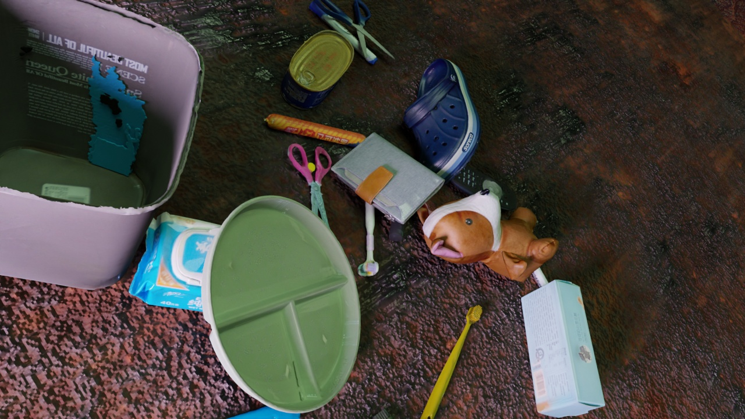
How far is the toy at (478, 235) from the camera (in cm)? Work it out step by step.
Edge pixels: (418, 211), (557, 250)
Physical size across the view: about 20.4 cm
Apparent size = sqrt((557 - 418)^2 + (250 - 211)^2) = 144 px
Focal length: about 530 px
Depth = focal length * physical size / apparent size = 530 * 20.4 / 144 = 75.1 cm
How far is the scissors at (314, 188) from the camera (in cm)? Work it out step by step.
Edge pixels: (292, 143), (328, 226)
Physical size across the view: about 12.4 cm
Apparent size = sqrt((328 - 292)^2 + (226 - 143)^2) = 90 px
Depth = focal length * physical size / apparent size = 530 * 12.4 / 90 = 73.0 cm
